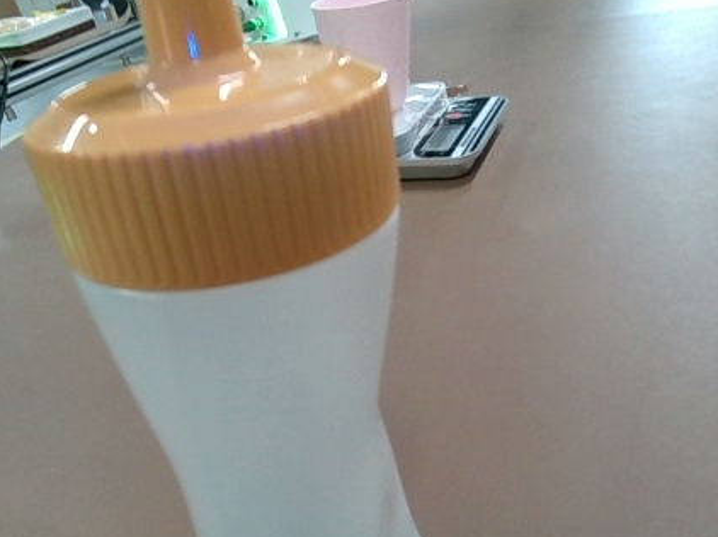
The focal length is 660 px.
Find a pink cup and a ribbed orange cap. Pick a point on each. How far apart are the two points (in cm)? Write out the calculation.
Pink cup: at (363, 21), depth ≈ 48.1 cm
Ribbed orange cap: at (220, 162), depth ≈ 6.9 cm
Gap across the image ≈ 22.9 cm
Depth gap = 48.1 - 6.9 = 41.2 cm
Total distance = sqrt(gap across the image^2 + depth gap^2) = sqrt(22.9^2 + 41.2^2) = 47.1 cm
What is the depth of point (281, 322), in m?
0.083
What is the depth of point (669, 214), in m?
0.390
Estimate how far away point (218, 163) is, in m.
0.069
